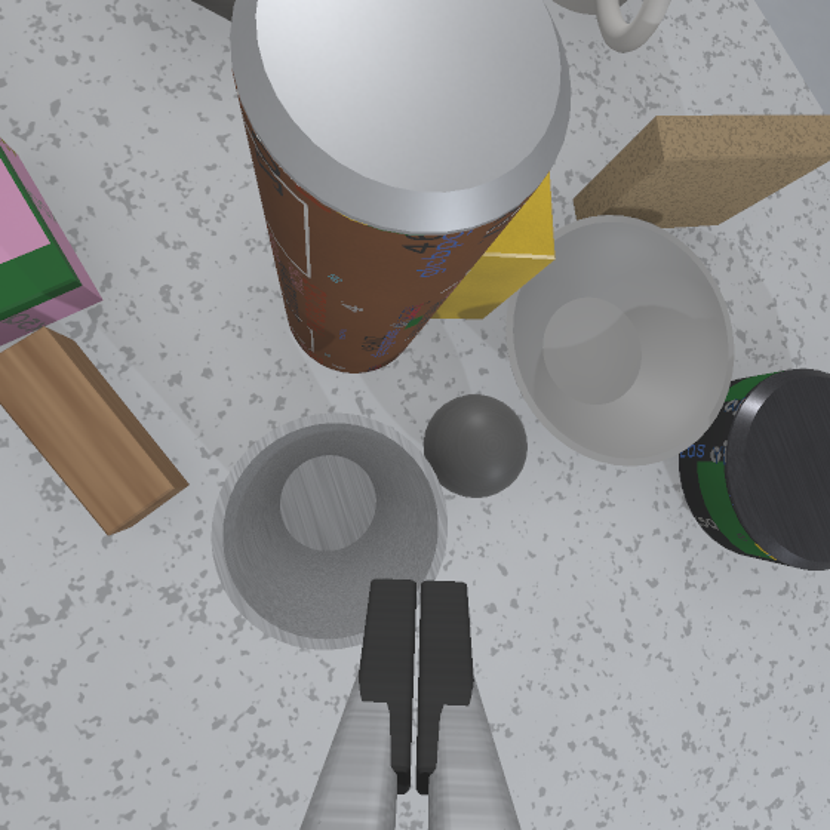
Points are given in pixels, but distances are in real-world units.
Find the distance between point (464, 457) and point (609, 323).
0.107 m
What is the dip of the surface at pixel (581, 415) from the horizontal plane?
37°
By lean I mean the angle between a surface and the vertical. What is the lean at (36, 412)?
90°
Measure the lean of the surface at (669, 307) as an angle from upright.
49°
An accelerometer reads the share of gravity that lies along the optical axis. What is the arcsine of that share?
78°
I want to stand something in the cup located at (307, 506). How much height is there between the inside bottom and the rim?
0.068 m
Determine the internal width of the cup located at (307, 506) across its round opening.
0.054 m
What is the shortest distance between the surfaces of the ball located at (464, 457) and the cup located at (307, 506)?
0.015 m
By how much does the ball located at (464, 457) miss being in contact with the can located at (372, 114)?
0.026 m
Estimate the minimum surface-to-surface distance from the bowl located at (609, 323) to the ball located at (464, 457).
0.006 m
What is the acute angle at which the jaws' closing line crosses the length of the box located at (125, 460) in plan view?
50°
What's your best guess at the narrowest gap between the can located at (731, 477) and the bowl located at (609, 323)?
0.004 m
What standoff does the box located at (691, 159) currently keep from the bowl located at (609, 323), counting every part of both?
0.004 m
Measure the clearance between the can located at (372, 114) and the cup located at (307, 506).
0.023 m
